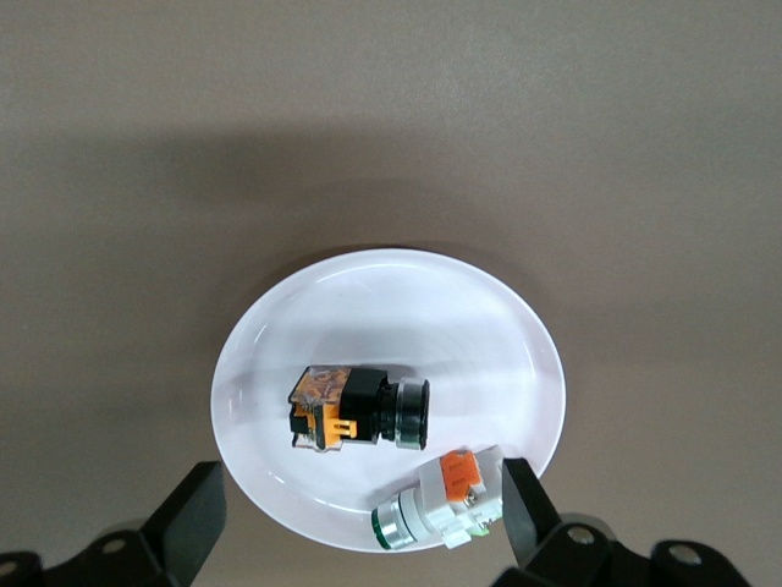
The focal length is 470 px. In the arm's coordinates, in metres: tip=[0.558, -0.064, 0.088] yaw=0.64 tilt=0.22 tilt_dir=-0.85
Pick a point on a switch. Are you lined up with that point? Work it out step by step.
Switch: at (354, 410)
Going straight down, the gripper lands at: (368, 350)
Offset right in the picture ≈ -0.006 m
Offset up in the picture ≈ -0.013 m
Picture right, in the arm's axes = (cos(yaw), sin(yaw)) = (cos(0.64), sin(0.64)) = (0.802, 0.597)
Picture up, in the arm's axes = (-sin(yaw), cos(yaw)) = (-0.597, 0.802)
Move = offset right · picture right + offset up · picture up = -0.006 · (0.802, 0.597) + (-0.013) · (-0.597, 0.802) = (0.003, -0.014) m
Target = tip + move = (0.558, -0.064) + (0.003, -0.014) = (0.561, -0.078) m
Length of the move = √(0.003² + (-0.014)²) = 0.014 m
Lined up (within 0.02 m)? 0.014 < 0.02, so yes
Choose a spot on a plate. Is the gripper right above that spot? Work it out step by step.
Plate: at (391, 306)
Going straight down, the gripper lands at: (368, 350)
Offset right in the picture ≈ 0.013 m
Offset up in the picture ≈ 0.025 m
Picture right, in the arm's axes = (cos(yaw), sin(yaw)) = (cos(0.64), sin(0.64)) = (0.802, 0.597)
Picture up, in the arm's axes = (-sin(yaw), cos(yaw)) = (-0.597, 0.802)
Move = offset right · picture right + offset up · picture up = 0.013 · (0.802, 0.597) + 0.025 · (-0.597, 0.802) = (-0.004, 0.028) m
Target = tip + move = (0.558, -0.064) + (-0.004, 0.028) = (0.554, -0.036) m
Length of the move = √((-0.004)² + 0.028²) = 0.028 m
Lined up (within 0.02 m)? 0.028 ≥ 0.02, so no
